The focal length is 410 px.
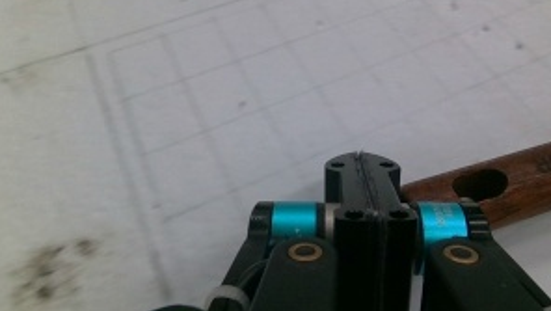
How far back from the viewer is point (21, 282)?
0.361 feet

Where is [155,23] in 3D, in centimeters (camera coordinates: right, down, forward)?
(-4.5, -5.0, 16.1)

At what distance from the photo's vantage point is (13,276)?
0.365ft

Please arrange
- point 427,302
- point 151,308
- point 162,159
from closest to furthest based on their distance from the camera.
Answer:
point 427,302, point 151,308, point 162,159

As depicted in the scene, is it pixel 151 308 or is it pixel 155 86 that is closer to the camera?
pixel 151 308

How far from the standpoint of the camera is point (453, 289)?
59mm

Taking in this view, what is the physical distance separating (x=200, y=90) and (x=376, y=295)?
9.3 cm

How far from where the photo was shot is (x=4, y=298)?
10.8 centimetres

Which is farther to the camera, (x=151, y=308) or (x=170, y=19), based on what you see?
(x=170, y=19)

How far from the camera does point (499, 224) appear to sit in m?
0.09

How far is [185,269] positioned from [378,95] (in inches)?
3.21

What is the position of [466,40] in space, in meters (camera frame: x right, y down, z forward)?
(0.072, -0.044, 0.147)

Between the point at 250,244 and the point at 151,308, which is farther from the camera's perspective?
the point at 151,308

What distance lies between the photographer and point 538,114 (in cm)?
12.7

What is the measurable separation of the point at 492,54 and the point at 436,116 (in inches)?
1.52

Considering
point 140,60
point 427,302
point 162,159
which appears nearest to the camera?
point 427,302

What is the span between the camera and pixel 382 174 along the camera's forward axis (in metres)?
0.09

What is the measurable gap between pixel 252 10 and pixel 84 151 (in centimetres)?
8.1

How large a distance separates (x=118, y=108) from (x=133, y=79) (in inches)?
0.53

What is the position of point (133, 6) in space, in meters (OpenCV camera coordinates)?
(-0.055, -0.058, 0.167)

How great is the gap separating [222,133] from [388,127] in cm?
5.3

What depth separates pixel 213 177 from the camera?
123 millimetres

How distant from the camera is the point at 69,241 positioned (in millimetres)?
115
